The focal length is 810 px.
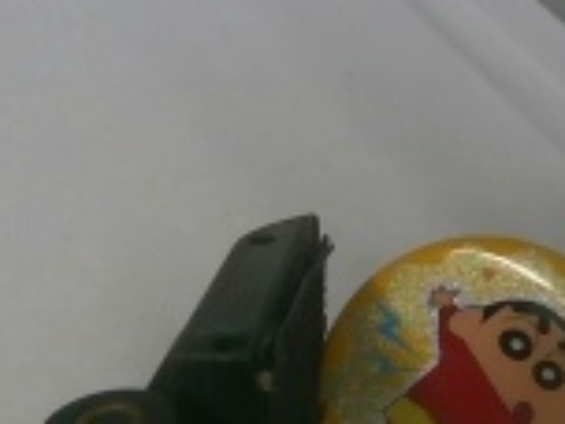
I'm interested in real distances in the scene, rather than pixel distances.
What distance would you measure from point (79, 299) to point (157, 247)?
0.017 metres

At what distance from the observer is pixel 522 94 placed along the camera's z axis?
0.548 ft

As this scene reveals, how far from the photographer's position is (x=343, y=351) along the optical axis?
8.9 centimetres

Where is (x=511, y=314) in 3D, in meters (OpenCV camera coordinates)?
(0.025, 0.011, 0.086)

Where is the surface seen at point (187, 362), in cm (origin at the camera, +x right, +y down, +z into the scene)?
(-0.8, 1.3, 7.0)

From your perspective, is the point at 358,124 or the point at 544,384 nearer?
the point at 544,384

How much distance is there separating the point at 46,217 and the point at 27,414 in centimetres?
3.8

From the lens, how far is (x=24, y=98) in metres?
0.178

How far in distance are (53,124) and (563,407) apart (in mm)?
126

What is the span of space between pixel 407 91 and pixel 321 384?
0.311 feet

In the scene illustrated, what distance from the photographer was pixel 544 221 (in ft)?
0.502

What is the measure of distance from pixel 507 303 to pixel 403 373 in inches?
0.55

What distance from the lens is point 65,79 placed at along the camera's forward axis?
7.05 inches

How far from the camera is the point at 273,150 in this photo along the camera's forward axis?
166mm

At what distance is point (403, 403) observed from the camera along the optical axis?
0.084 metres

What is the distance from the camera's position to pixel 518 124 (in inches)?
6.45

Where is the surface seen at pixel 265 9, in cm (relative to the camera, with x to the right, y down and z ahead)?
(-0.3, -4.5, 18.3)

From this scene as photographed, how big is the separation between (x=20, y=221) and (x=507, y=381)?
0.111 m

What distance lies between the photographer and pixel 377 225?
156 mm
